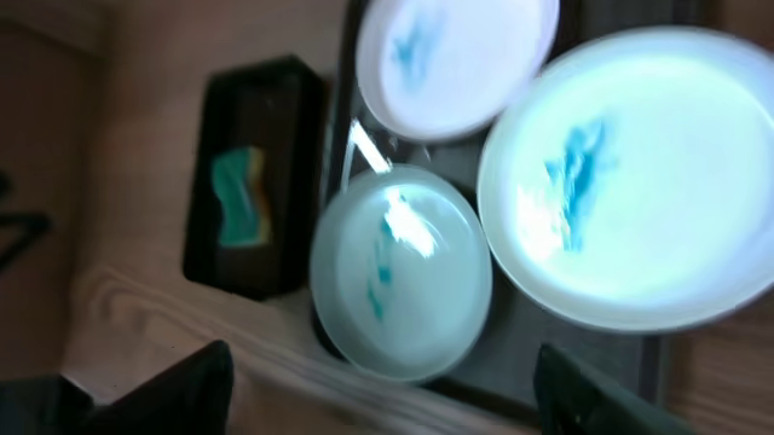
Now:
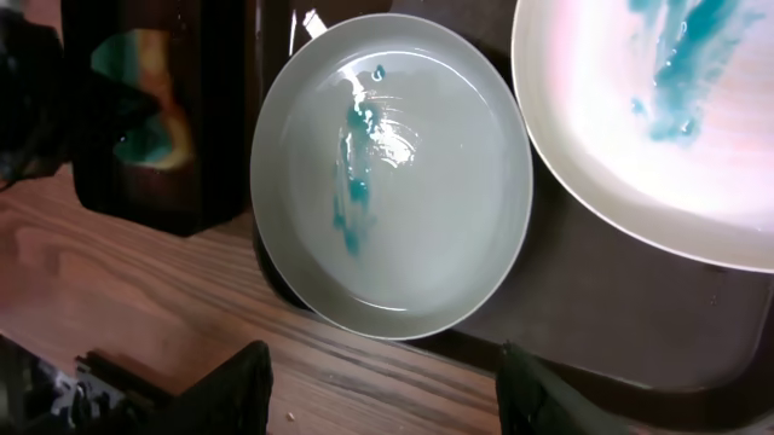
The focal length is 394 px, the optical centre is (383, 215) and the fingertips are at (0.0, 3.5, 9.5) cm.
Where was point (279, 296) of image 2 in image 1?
[325, 351]
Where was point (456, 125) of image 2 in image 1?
[448, 235]
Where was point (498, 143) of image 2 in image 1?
[474, 248]
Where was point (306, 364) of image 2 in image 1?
[339, 409]
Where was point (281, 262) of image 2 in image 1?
[327, 323]
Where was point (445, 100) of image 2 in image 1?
[442, 219]
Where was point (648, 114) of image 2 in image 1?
[560, 234]
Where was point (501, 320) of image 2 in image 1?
[479, 371]
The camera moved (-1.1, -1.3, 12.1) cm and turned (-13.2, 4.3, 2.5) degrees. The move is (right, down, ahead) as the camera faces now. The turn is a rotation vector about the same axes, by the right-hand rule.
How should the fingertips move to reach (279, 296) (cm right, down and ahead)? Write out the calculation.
Same point in image 1: (325, 351)
Lens distortion: small
Without the rotation = (325, 351) rotated by (13.2, -4.3, -2.5) degrees = (302, 259)
Shift in y = 259 - 296 = -37 px
Pixels from centre = 259 - 215 = 44 px
Depth = (focal length × move down - pixels from centre × move ahead) / shift = (394 × (-1.3) - 44 × 12.1) / (-37) = (-512.2 - 532.4) / (-37) = -1044.6 / (-37) = 28.2 cm
Right of the camera = (x - centre x) × depth / focal length = (279 - 383) × 28.2 / 394 = -7.4 cm
Down from the camera = (y - centre y) × depth / focal length = (296 - 215) × 28.2 / 394 = 5.8 cm
Offset = (right, down, depth) - fingertips = (-7.4, 5.8, 28.2) - (0.0, 3.5, 9.5) = (-7.4, 2.3, 18.7) cm
Is that point where the fingertips would close? no
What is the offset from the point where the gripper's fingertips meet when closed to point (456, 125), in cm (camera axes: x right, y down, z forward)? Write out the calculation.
Same point in image 1: (448, 235)
Lens distortion: small
Without the rotation = (448, 235) rotated by (13.2, -4.3, -2.5) degrees = (417, 141)
Shift in x = 417 - 456 = -39 px
Pixels from centre = 417 - 383 = 34 px
Depth = (focal length × move right - pixels from centre × move ahead) / shift = (394 × (-1.1) - 34 × 12.1) / (-39) = (-433.4 - 411.4) / (-39) = -844.8 / (-39) = 21.7 cm
Right of the camera = (x - centre x) × depth / focal length = (456 - 383) × 21.7 / 394 = 4.0 cm
Down from the camera = (y - centre y) × depth / focal length = (125 - 215) × 21.7 / 394 = -5.0 cm
Offset = (right, down, depth) - fingertips = (4.0, -5.0, 21.7) - (0.0, 3.5, 9.5) = (4.0, -8.5, 12.2) cm
Is that point where the fingertips would close? no
